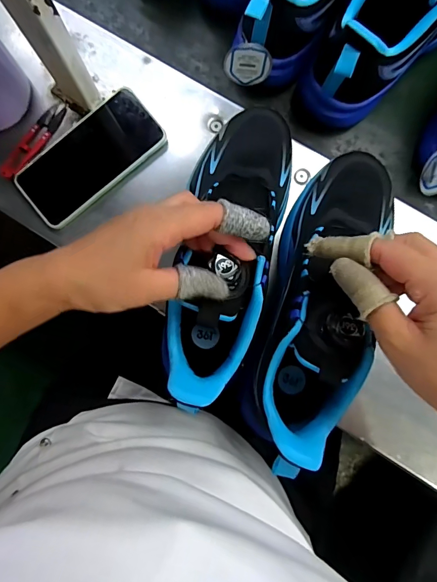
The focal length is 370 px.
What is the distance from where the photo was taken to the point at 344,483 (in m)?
1.105

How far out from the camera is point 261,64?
0.382m

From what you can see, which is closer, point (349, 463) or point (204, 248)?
point (204, 248)

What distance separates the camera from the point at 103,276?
0.223 m

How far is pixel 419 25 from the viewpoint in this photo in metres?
0.335

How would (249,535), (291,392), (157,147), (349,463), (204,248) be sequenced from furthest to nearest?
1. (349,463)
2. (157,147)
3. (291,392)
4. (204,248)
5. (249,535)

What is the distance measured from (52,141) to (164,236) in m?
0.264

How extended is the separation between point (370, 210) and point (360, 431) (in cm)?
22.5

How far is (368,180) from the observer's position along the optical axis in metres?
0.347

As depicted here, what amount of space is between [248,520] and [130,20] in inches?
20.55

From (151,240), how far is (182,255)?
62 mm

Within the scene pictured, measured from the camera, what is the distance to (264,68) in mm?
387

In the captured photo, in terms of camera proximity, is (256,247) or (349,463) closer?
(256,247)

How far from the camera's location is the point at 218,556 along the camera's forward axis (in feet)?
0.610

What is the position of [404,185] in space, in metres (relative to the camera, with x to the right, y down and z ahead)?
(0.211, -0.121, 0.437)

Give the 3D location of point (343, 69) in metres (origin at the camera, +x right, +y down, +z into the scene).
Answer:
(0.107, -0.192, 0.325)

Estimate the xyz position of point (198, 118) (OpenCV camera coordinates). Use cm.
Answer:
(-2.4, -19.6, 41.5)

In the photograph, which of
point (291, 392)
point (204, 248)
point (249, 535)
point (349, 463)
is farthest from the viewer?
point (349, 463)

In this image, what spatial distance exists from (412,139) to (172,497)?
44.3 cm

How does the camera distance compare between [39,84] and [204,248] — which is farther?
[39,84]

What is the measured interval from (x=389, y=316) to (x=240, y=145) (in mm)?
209

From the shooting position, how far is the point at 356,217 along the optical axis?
1.118 ft

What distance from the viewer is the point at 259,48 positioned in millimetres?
369
